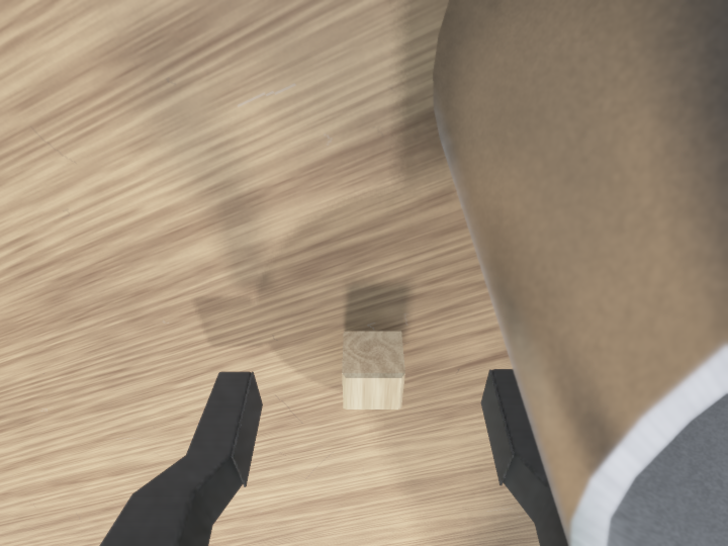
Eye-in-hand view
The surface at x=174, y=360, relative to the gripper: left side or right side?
left
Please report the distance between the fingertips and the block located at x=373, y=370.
0.3 in
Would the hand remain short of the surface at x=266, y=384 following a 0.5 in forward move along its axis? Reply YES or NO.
YES
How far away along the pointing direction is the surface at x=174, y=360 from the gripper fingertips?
1.0 in
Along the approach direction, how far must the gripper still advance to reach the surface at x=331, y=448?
1.0 in
